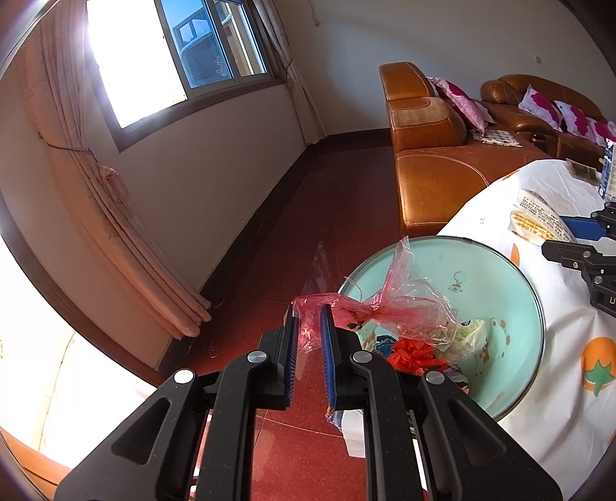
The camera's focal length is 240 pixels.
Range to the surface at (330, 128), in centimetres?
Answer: Roughly 242.2 cm.
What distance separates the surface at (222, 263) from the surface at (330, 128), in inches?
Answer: Close to 79.8 in.
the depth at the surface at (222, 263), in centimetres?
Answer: Roughly 122.3 cm.
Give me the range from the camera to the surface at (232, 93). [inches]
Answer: Somewhere near 49.7 in.
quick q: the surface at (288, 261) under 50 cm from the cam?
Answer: No.
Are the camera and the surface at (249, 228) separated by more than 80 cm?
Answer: Yes.
